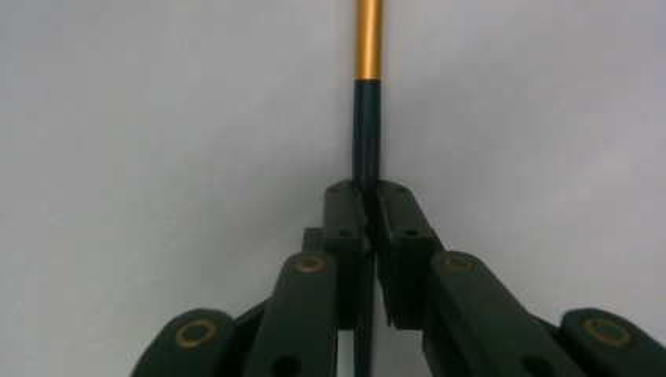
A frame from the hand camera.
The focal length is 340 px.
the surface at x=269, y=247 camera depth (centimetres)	11.2
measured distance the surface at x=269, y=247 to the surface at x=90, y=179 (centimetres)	5.9
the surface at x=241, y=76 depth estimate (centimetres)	10.2
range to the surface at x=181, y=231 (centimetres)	11.0
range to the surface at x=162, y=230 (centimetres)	10.9
